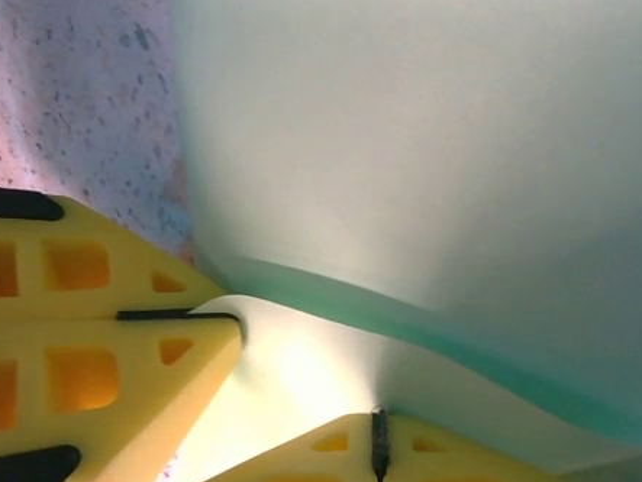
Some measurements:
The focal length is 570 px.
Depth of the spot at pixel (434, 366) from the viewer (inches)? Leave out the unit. 3.2
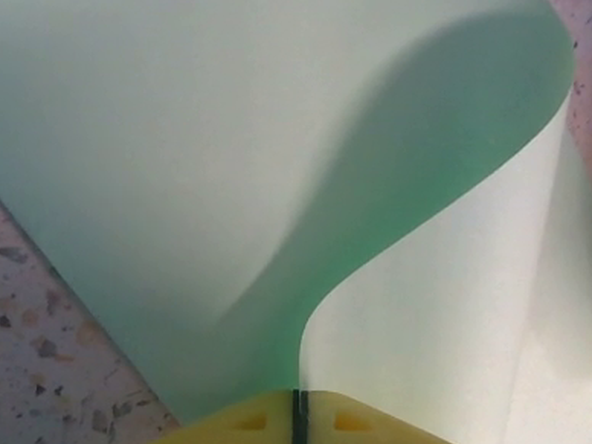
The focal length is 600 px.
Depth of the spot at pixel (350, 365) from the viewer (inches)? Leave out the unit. 4.1
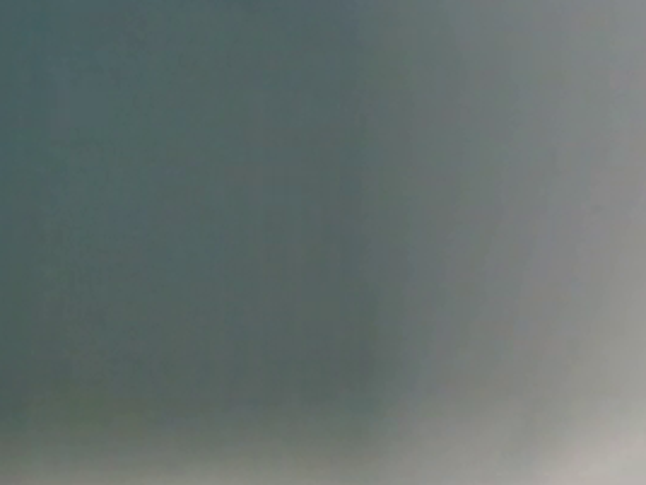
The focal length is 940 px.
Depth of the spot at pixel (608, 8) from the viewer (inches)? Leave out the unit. 3.5
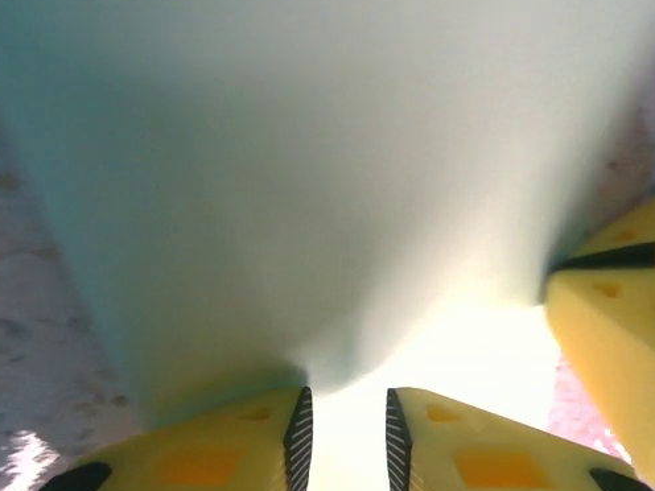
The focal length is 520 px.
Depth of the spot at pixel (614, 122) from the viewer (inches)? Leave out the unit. 3.8
